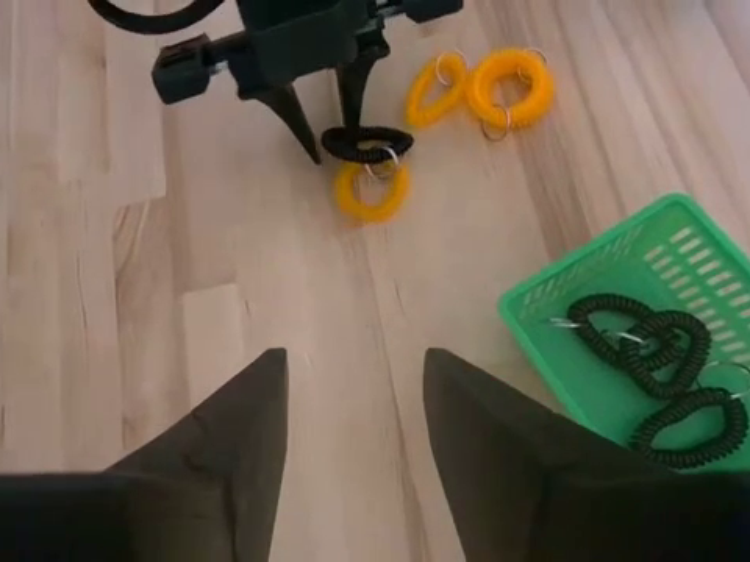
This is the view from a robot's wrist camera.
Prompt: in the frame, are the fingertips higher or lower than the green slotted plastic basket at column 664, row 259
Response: lower

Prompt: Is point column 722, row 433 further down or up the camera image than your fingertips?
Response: down

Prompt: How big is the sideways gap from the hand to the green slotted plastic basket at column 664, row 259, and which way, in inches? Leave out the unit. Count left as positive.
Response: -7.6

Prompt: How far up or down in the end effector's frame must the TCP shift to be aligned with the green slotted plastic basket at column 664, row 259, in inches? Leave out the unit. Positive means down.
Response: 1.2

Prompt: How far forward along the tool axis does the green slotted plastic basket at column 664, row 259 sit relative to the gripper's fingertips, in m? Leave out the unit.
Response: 0.178

